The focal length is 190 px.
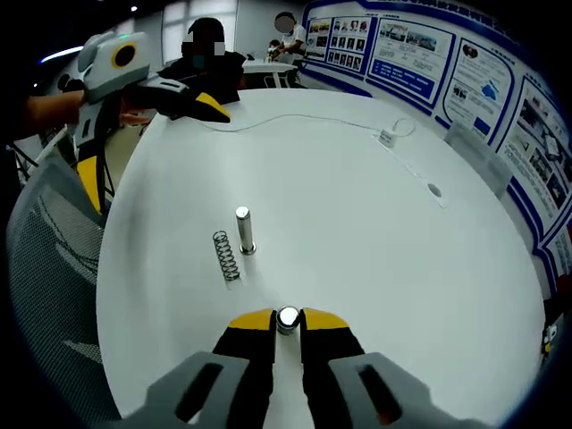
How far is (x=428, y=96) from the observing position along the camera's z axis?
1295mm

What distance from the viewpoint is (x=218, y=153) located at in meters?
0.298

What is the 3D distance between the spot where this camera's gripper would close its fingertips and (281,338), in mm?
43

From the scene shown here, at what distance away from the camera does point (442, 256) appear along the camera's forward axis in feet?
0.683

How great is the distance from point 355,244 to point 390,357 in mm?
135

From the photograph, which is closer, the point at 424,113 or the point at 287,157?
the point at 287,157

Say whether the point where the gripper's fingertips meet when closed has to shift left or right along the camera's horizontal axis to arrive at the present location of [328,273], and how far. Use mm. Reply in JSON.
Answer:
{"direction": "right", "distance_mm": 36}

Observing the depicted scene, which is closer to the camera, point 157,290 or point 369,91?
point 157,290

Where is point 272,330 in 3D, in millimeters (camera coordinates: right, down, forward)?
(-8, 52, 80)

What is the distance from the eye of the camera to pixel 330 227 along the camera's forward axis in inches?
8.69

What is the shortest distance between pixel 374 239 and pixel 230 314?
18.3cm

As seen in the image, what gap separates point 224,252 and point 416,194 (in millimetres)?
328

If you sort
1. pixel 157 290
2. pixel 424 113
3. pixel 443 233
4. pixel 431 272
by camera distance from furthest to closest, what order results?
pixel 424 113
pixel 443 233
pixel 431 272
pixel 157 290

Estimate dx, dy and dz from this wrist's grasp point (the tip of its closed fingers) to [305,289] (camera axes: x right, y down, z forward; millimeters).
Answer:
(11, 3, 46)

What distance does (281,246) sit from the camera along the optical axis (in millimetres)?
198

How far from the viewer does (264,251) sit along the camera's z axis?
0.192m

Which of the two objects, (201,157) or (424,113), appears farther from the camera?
(424,113)

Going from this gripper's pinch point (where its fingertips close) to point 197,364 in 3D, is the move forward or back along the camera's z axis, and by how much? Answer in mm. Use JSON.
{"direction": "back", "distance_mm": 80}

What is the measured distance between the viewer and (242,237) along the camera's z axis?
16.8 centimetres

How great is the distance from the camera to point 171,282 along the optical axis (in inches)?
6.15

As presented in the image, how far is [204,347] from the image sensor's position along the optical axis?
12.5 centimetres

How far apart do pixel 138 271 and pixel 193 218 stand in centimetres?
9.6

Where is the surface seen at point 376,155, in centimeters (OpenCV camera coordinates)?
(18.7, -14.2, 35.5)

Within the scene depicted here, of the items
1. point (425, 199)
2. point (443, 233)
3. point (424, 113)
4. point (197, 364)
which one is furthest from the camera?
point (424, 113)

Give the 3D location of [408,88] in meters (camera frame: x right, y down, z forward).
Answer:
(1.424, -1.582, 1.482)

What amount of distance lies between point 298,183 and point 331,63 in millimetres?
3667

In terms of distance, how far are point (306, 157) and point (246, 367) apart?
1.010 ft
